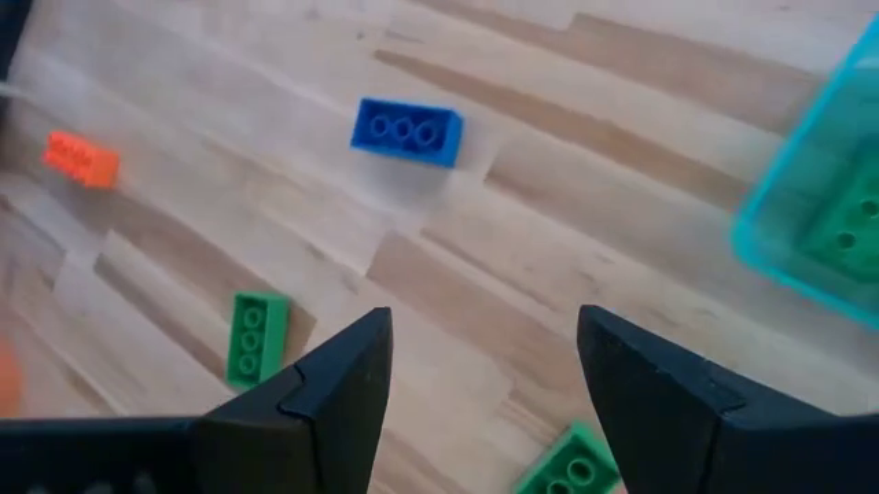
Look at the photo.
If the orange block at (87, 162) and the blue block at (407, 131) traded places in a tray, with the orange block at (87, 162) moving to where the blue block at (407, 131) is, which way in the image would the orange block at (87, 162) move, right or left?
right

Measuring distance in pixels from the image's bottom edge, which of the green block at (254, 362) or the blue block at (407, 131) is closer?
the green block

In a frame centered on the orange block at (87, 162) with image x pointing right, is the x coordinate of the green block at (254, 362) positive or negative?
positive

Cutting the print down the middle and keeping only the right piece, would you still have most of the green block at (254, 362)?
no

